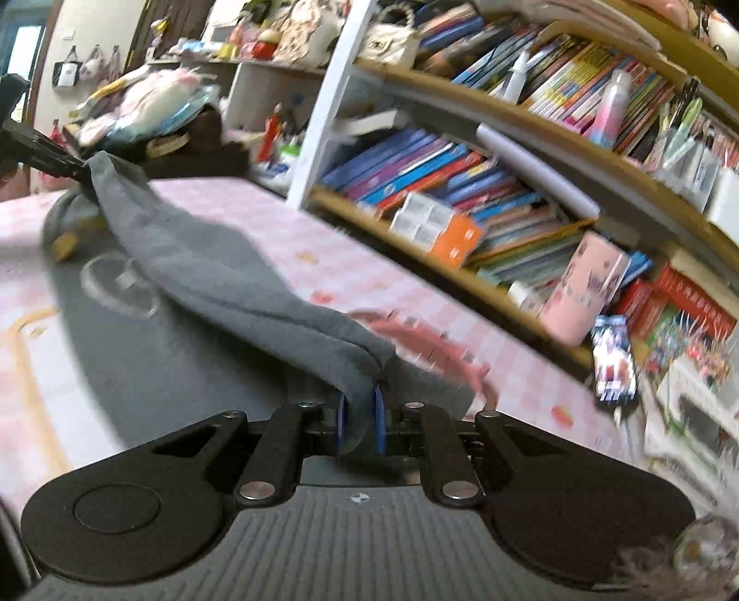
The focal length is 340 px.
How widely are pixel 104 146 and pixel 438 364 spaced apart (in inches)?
30.30

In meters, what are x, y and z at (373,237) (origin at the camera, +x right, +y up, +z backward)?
(0.034, 0.143, -0.690)

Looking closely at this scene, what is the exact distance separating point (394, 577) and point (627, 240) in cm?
68.3

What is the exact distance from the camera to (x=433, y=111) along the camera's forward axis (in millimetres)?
629

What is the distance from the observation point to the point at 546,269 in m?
0.521

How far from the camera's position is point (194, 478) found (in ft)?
0.182

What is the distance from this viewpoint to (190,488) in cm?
5.2

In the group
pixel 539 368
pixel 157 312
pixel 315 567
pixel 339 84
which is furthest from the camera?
pixel 339 84

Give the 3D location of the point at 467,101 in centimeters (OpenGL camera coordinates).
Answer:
(19.3, 35.9, -50.1)

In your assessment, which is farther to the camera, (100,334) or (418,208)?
(418,208)

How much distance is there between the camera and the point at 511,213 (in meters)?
0.535

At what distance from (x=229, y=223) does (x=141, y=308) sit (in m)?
0.272

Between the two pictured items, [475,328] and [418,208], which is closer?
[475,328]

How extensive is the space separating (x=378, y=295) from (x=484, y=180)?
0.973 feet

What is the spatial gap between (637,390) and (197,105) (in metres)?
0.987

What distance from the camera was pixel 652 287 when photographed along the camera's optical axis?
432 millimetres

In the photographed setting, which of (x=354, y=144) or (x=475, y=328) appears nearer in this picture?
(x=475, y=328)

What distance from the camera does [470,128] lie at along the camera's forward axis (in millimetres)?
592

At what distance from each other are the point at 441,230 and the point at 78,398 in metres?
0.545

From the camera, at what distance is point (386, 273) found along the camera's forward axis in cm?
54.0

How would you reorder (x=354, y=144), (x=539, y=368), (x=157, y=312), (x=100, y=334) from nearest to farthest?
(x=100, y=334), (x=157, y=312), (x=539, y=368), (x=354, y=144)

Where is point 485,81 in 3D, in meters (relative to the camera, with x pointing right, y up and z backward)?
(0.231, 0.406, -0.489)

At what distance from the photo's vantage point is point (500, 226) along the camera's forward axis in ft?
1.808
